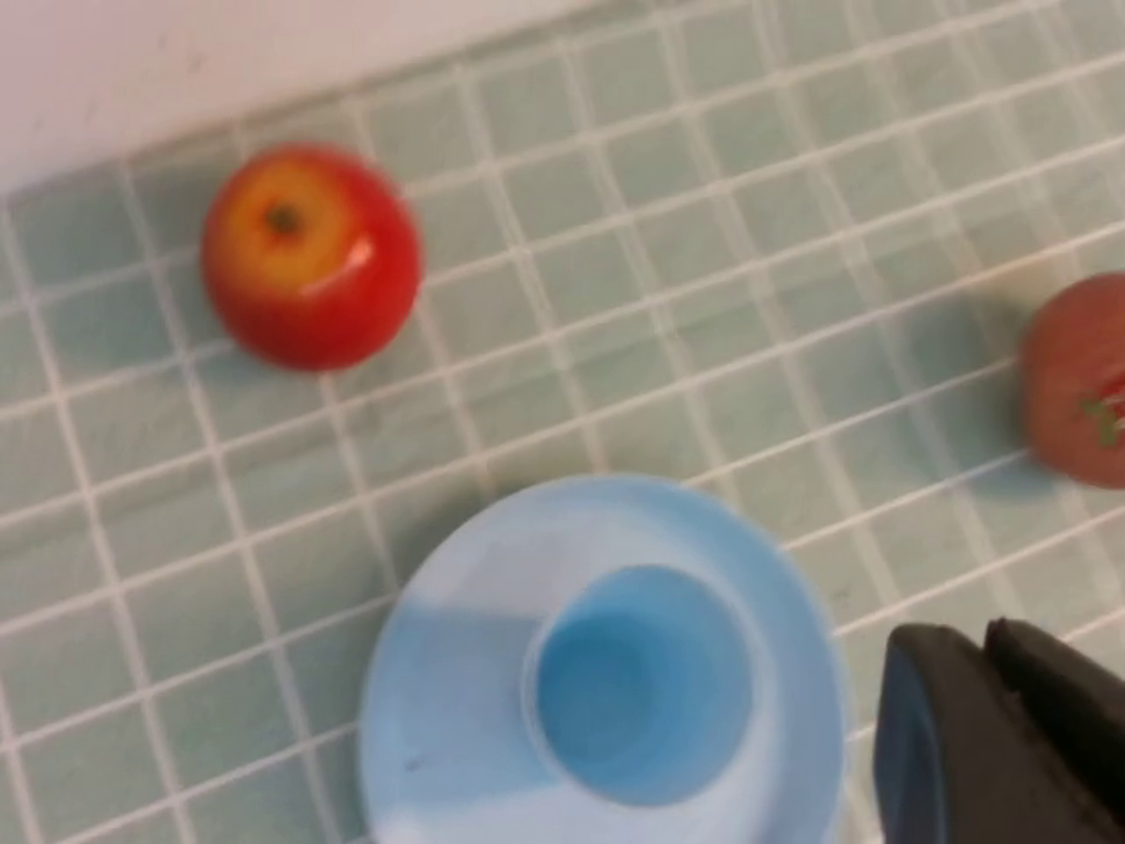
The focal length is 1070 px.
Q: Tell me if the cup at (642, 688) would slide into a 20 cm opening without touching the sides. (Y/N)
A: Y.
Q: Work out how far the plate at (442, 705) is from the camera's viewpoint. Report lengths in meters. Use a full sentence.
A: Relative to the camera, the plate at (442, 705) sits at a depth of 0.433 m.
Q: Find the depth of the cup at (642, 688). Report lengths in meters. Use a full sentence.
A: From the lens, the cup at (642, 688) is about 0.435 m away.
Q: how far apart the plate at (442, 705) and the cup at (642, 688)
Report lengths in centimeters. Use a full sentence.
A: The 3D distance between the plate at (442, 705) and the cup at (642, 688) comes to 8.1 cm.
